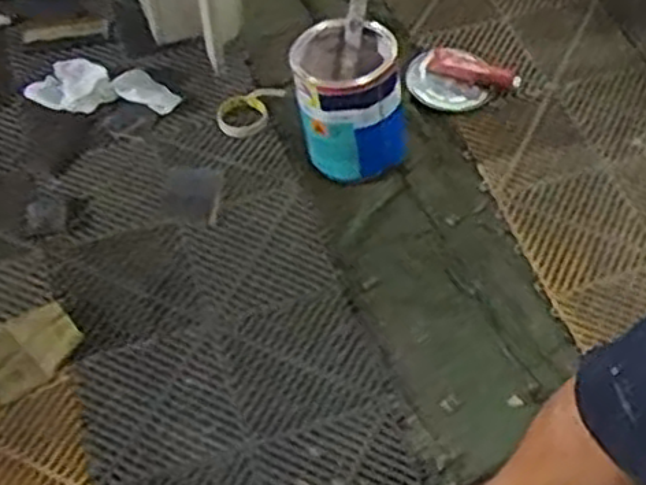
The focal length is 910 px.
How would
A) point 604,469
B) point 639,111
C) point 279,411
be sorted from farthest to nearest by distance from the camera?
point 639,111
point 279,411
point 604,469

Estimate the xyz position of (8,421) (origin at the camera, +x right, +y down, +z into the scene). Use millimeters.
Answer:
(-421, 240, 1244)

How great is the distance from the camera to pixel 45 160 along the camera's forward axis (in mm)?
1493

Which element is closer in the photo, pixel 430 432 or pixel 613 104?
pixel 430 432

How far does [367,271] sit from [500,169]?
0.307 m

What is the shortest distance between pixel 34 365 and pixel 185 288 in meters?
0.233

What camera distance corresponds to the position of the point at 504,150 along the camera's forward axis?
1.553 m

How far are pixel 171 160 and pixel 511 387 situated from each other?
0.667 metres

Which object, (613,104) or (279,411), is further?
(613,104)

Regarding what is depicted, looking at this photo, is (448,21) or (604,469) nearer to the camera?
(604,469)

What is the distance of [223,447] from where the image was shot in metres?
1.217

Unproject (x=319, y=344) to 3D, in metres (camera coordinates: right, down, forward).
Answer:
(-0.005, 0.148, 1.330)

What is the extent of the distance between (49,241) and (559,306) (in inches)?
30.80

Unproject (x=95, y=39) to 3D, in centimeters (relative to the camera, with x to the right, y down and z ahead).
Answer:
(-42.5, -38.0, 172.5)

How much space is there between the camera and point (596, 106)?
5.358 feet

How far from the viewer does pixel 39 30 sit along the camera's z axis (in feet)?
5.666

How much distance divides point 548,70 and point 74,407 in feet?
3.360

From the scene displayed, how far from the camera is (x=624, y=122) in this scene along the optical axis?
5.275 feet

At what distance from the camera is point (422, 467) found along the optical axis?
122.3 cm

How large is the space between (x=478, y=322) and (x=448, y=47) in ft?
1.897

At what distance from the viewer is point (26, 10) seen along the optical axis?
1794 millimetres

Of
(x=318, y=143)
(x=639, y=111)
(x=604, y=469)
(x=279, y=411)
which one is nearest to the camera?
(x=604, y=469)

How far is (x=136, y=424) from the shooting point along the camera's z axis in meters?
1.231
